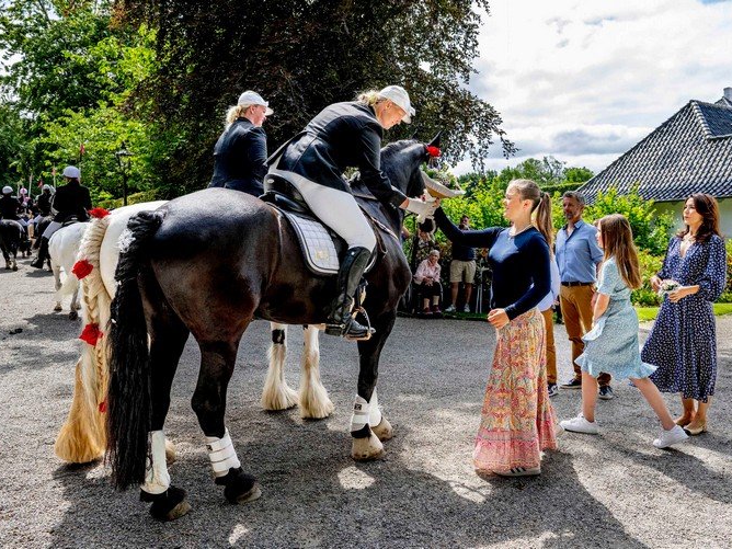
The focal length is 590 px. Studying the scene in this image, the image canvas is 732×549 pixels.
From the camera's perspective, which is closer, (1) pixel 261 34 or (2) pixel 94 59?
(1) pixel 261 34

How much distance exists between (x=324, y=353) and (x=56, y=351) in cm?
355

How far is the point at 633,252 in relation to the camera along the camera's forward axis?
5148 millimetres

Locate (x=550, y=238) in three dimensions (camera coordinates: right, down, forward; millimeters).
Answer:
(1748, -342, 5582)

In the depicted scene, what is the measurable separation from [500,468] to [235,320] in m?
2.12

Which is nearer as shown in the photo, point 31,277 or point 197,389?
point 197,389

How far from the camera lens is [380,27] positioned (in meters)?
13.1

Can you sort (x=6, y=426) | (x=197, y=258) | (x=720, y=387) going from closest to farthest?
(x=197, y=258) < (x=6, y=426) < (x=720, y=387)

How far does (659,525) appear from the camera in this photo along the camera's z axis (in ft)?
11.4

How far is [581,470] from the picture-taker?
428 centimetres

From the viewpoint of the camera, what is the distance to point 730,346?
9.45m

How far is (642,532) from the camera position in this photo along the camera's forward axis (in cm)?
338

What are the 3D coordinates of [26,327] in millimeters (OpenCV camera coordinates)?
(-5423, 841, 9430)

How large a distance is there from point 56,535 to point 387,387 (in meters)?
3.90

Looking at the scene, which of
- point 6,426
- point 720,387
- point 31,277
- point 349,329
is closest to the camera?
point 349,329

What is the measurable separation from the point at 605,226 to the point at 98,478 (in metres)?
4.47

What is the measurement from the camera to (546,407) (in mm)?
4469

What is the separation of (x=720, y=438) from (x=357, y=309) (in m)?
3.39

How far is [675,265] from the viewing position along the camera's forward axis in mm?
5270

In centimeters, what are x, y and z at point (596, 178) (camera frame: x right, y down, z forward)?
(1280, -535, 3272)

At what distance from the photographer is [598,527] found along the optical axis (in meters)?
3.42

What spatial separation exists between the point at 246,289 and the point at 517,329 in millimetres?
1967

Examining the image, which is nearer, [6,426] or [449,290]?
[6,426]
